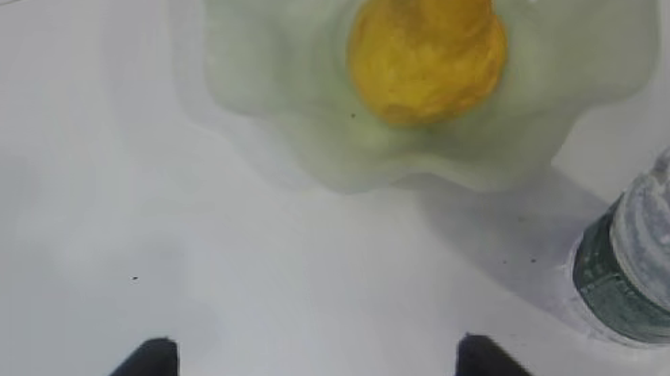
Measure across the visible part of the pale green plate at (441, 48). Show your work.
True span ≈ 20.3 cm
Opposite edges: (206, 48), (658, 48)
Span in pixels = 658 − 206 = 452 px
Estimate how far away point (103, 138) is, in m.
0.369
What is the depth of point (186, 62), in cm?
37.9
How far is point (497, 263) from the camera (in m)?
0.319
